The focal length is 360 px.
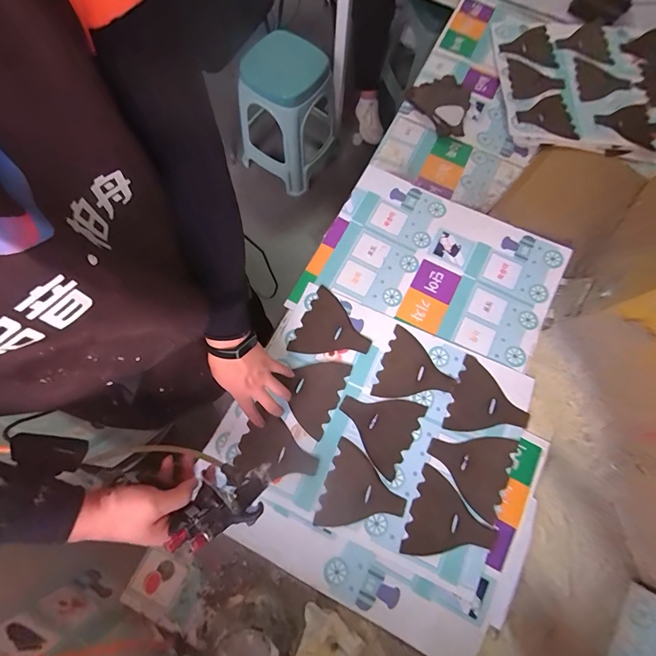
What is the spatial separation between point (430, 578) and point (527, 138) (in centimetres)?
93.8

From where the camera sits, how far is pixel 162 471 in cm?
45.5

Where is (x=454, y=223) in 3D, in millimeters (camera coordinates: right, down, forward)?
(270, -223, 762)

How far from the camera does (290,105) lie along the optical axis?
4.041 ft

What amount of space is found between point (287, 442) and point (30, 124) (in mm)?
512

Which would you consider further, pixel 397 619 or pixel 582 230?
pixel 582 230

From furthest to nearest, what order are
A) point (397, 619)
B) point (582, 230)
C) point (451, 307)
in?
point (582, 230) > point (451, 307) > point (397, 619)

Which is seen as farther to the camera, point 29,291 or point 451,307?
point 451,307

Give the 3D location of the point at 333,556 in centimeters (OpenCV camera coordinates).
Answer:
(0.9, 36.0, 56.2)

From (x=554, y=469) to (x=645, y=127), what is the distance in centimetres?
87.0

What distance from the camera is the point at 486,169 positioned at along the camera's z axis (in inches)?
32.23

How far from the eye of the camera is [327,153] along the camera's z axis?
63.60 inches

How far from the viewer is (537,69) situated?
0.94m

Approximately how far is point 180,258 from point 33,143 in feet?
0.56

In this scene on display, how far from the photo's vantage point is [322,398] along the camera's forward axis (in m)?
0.63

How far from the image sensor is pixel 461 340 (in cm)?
67.1

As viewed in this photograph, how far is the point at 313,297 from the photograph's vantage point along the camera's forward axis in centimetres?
68.4

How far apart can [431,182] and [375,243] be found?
19.8 centimetres

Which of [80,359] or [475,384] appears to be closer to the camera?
[80,359]

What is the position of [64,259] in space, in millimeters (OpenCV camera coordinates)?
(-172, -45, 233)

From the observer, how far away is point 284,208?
5.391 ft

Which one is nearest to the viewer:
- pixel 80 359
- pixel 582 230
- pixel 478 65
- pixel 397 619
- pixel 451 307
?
pixel 80 359

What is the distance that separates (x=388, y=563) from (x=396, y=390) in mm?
273
